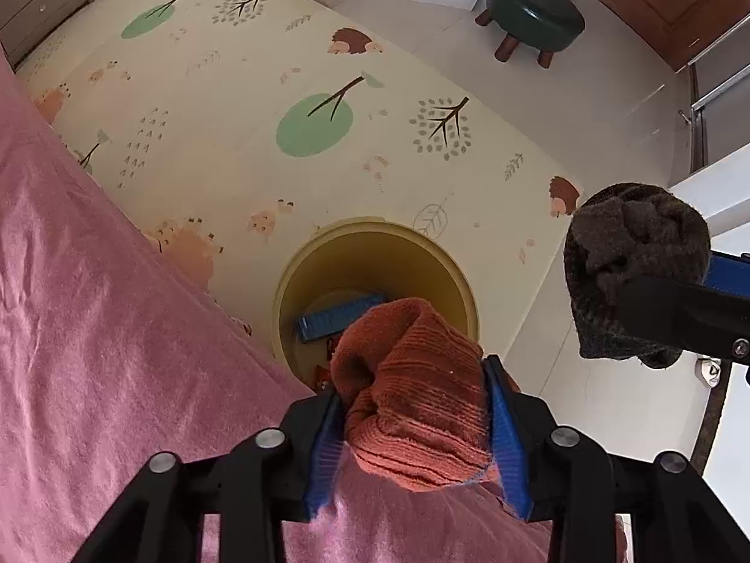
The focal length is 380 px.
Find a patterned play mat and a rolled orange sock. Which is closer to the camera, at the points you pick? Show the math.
Patterned play mat: at (293, 112), depth ≈ 81.2 cm
Rolled orange sock: at (416, 391), depth ≈ 9.0 cm
Compare the depths: 9.0 < 81.2
Closer to the camera: rolled orange sock
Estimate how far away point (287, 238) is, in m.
0.74
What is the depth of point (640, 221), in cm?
9.7
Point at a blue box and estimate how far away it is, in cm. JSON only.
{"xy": [333, 323], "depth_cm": 67.7}
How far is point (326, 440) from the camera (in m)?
0.08
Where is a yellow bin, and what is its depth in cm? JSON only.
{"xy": [453, 273], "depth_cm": 53.5}
